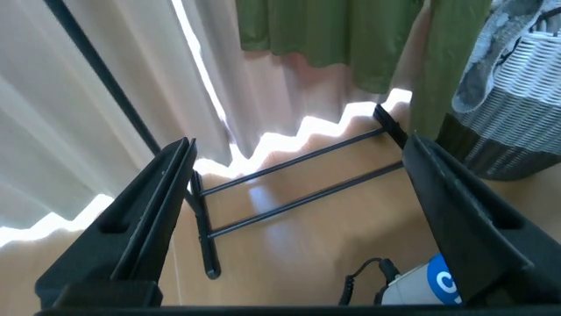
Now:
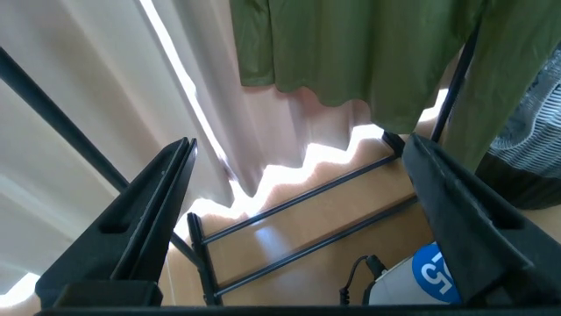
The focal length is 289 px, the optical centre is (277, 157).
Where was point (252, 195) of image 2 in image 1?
[248, 157]
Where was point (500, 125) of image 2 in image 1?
[454, 83]
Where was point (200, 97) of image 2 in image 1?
[204, 56]
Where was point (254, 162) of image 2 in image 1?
[252, 127]
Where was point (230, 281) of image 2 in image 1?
[222, 226]
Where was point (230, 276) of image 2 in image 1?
[223, 223]
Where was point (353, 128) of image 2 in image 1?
[346, 105]
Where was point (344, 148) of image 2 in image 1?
[336, 121]
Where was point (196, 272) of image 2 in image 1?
[194, 217]
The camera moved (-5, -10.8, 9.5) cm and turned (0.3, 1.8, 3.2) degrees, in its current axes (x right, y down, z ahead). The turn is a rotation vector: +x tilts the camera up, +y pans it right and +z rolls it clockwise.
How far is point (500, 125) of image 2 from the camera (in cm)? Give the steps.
In image 1: (454, 83)
Lens distortion: small
Corrected for the turn = (454, 83) rotated by (-0.3, -1.8, -3.2) degrees = (437, 77)
Shift in x = 437 − 500 = -63 px
Pixels from centre = 437 − 277 = 160 px
Depth = (focal length × move right − pixels from centre × move ahead) / shift = (289 × (-5) − 160 × 9.5) / (-63) = (-1445 − 1520) / (-63) = -2965 / (-63) = 47.1 cm
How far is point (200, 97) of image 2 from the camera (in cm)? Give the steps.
In image 1: (204, 56)
Lens distortion: small
Corrected for the turn = (204, 56) rotated by (-0.3, -1.8, -3.2) degrees = (189, 61)
Shift in y = 61 − 97 = -36 px
Pixels from centre = 61 − 157 = -96 px
Depth = (focal length × move down − pixels from centre × move ahead) / shift = (289 × (-10.8) − (-96) × 9.5) / (-36) = (-3121.2 − (-912)) / (-36) = -2209.2 / (-36) = 61.4 cm
